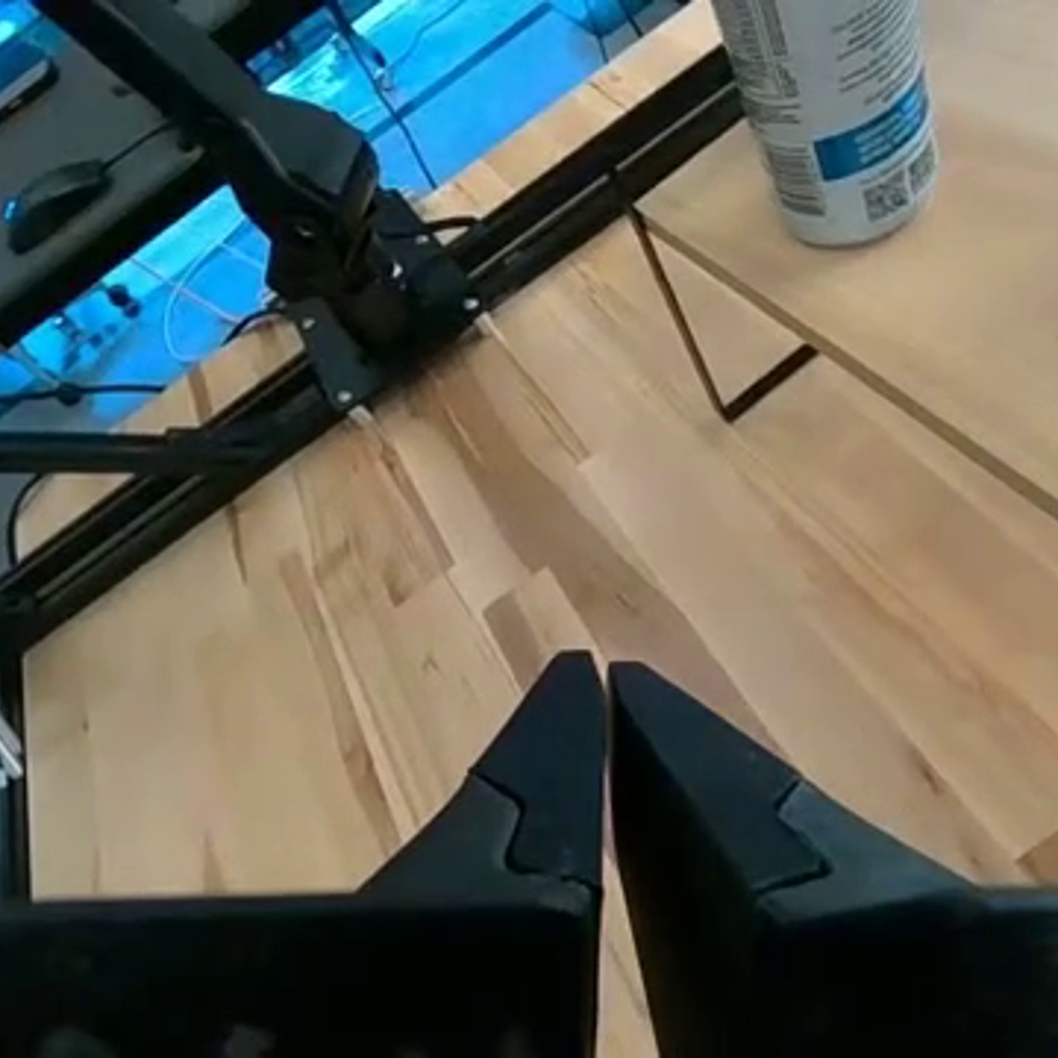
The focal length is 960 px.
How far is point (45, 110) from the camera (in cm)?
119.7
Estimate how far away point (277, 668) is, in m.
0.572
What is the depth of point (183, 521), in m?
0.687
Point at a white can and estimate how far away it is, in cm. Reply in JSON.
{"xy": [824, 54], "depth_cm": 29.5}
